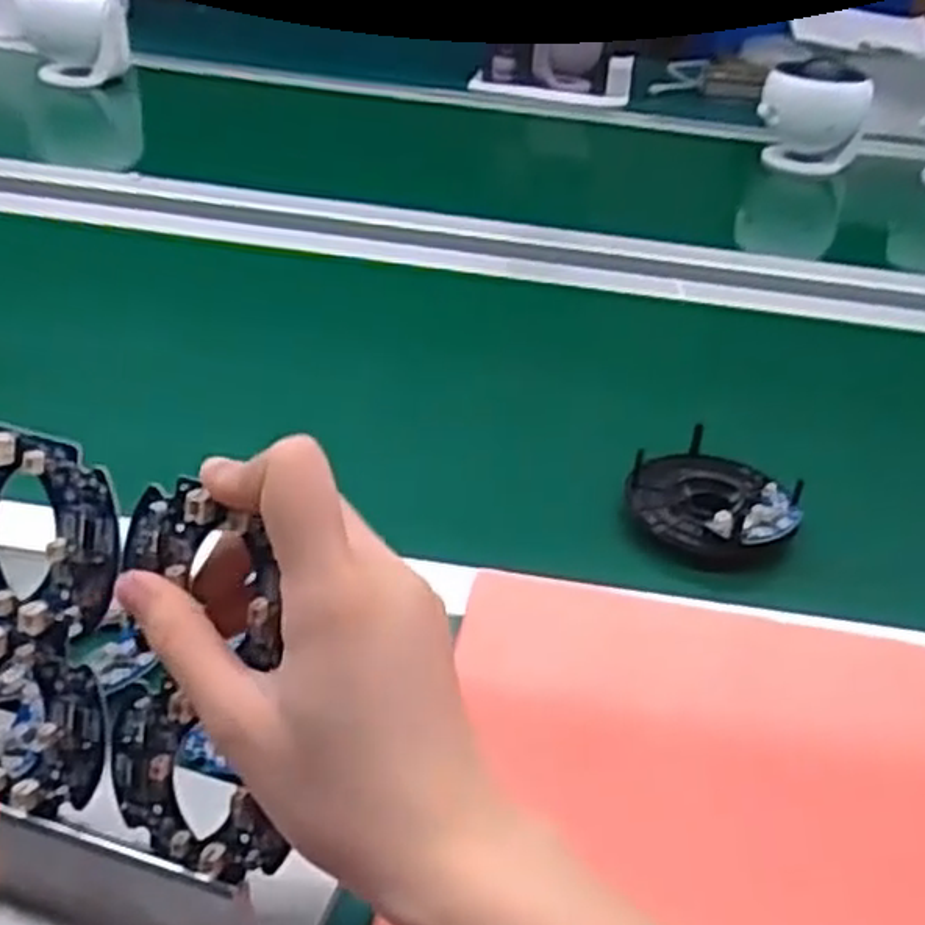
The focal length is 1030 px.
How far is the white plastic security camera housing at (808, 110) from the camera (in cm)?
124.8
